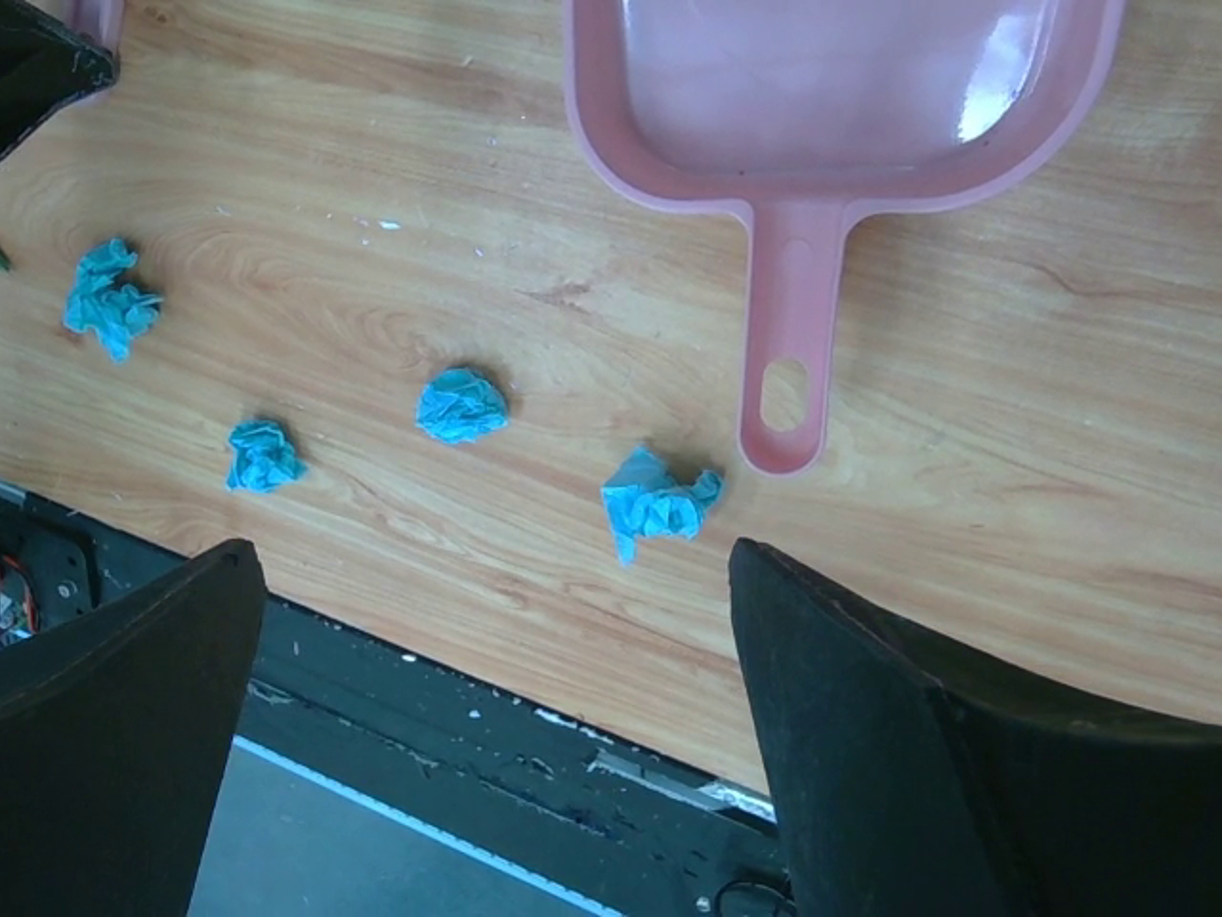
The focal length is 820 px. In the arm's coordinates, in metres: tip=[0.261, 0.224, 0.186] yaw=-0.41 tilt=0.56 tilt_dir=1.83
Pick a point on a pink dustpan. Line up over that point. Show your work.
Pink dustpan: pixel (804, 115)
Going straight down, the gripper lands at: (660, 308)
Error right in the picture: about 0.041 m
Error up in the picture: about 0.065 m
Picture right, in the arm's axes = (cos(yaw), sin(yaw)) = (cos(-0.41), sin(-0.41)) = (0.917, -0.399)
Picture up, in the arm's axes = (-sin(yaw), cos(yaw)) = (0.399, 0.917)
Move = error right * picture right + error up * picture up = 0.041 * (0.917, -0.399) + 0.065 * (0.399, 0.917) = (0.064, 0.043) m
Target = tip + move = (0.261, 0.224) + (0.064, 0.043) = (0.325, 0.267) m
Length of the move = sqrt(0.064^2 + 0.043^2) = 0.077 m
Lined up to begin with (within 0.02 m)? 0.077 >= 0.02, so no
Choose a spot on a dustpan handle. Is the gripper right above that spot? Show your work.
Dustpan handle: pixel (799, 230)
Going straight down, the gripper lands at: (660, 308)
Error right in the picture: about 0.044 m
Error up in the picture: about 0.036 m
Picture right, in the arm's axes = (cos(yaw), sin(yaw)) = (cos(-0.41), sin(-0.41)) = (0.917, -0.399)
Picture up, in the arm's axes = (-sin(yaw), cos(yaw)) = (0.399, 0.917)
Move = error right * picture right + error up * picture up = 0.044 * (0.917, -0.399) + 0.036 * (0.399, 0.917) = (0.055, 0.015) m
Target = tip + move = (0.261, 0.224) + (0.055, 0.015) = (0.316, 0.239) m
Length of the move = sqrt(0.055^2 + 0.015^2) = 0.057 m
Lined up (within 0.02 m)? 0.057 >= 0.02, so no
